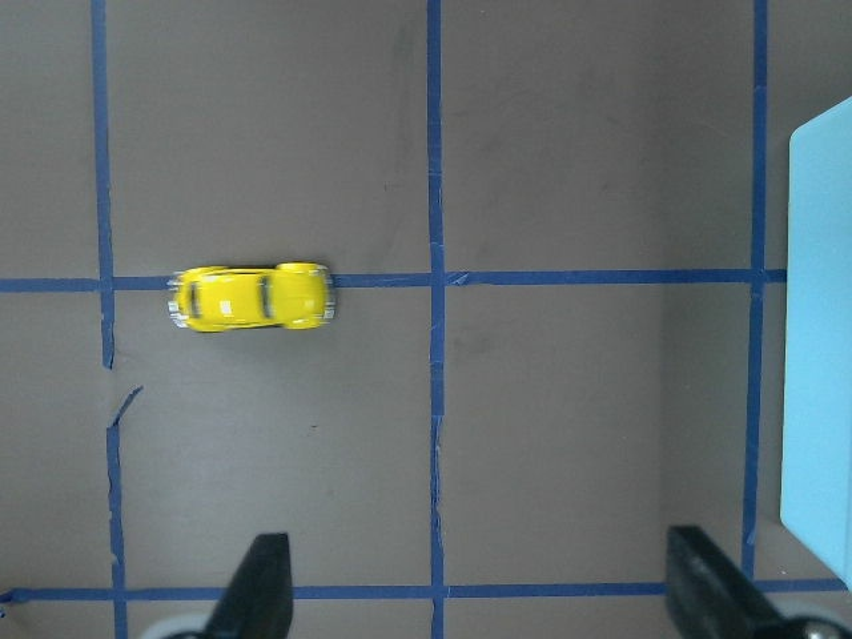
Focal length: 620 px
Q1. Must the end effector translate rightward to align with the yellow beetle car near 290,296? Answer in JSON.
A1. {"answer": false}

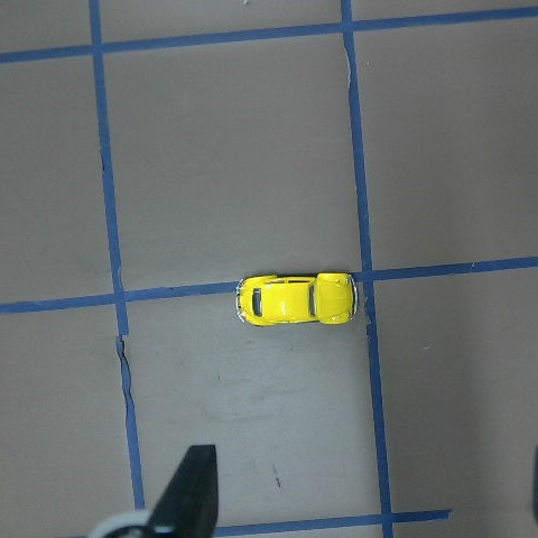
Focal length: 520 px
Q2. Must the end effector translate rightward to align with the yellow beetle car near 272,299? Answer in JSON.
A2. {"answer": false}

